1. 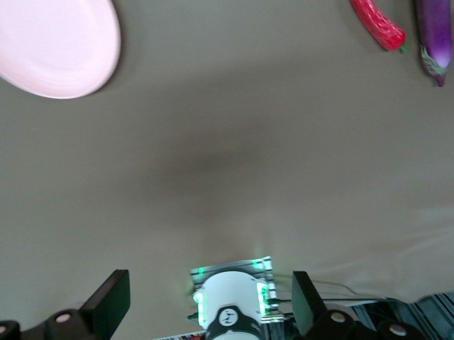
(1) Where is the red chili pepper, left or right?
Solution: Right.
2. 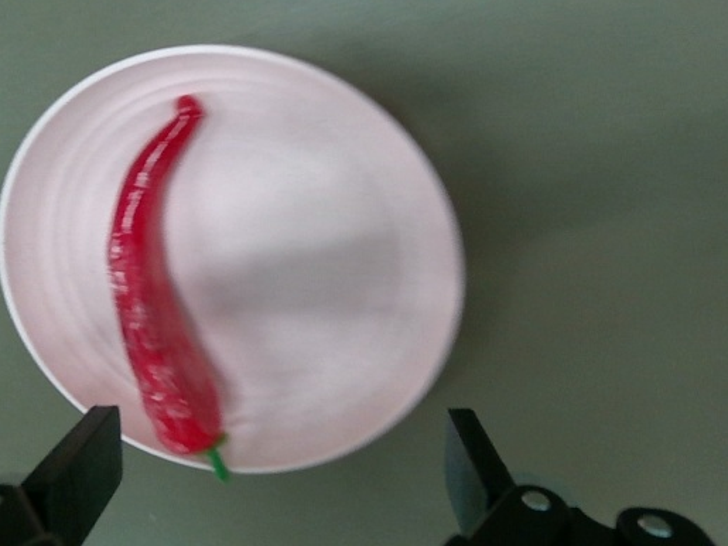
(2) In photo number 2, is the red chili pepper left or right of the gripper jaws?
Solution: Left.
